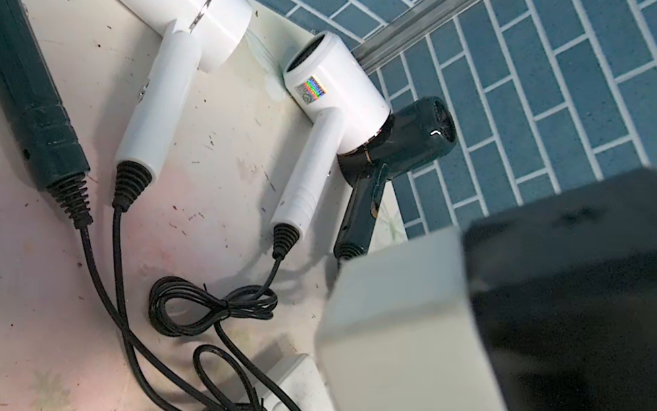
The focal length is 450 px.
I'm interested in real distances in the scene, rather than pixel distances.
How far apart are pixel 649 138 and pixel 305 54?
15.17 inches

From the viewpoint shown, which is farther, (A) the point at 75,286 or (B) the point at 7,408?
(A) the point at 75,286

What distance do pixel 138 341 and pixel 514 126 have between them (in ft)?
1.836

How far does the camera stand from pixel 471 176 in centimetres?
68.5

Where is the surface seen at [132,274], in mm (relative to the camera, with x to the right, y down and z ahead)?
(-131, 44, 281)

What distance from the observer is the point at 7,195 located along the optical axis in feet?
0.748

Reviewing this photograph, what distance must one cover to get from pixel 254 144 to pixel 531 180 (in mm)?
382

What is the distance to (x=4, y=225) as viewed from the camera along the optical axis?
0.222 m

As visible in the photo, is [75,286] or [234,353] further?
[234,353]

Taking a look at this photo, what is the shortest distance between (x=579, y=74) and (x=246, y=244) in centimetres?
46.9

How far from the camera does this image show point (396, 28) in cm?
73.3

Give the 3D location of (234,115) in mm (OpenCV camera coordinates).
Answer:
(-92, -79, 428)

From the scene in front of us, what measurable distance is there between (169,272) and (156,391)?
7.7 cm

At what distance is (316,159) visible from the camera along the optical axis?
0.455 metres

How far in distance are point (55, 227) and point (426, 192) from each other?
0.558 metres

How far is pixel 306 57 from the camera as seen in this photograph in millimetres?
491

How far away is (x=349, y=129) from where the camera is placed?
1.683 feet

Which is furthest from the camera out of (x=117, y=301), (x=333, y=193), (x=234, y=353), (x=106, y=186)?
(x=333, y=193)

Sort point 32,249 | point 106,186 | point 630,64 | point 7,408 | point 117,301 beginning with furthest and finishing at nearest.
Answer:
point 630,64, point 106,186, point 117,301, point 32,249, point 7,408

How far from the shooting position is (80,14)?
315mm

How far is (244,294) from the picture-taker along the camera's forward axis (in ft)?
1.139

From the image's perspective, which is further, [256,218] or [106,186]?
[256,218]

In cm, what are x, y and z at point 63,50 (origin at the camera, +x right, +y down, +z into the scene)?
(-18.6, -10.2, 29.3)
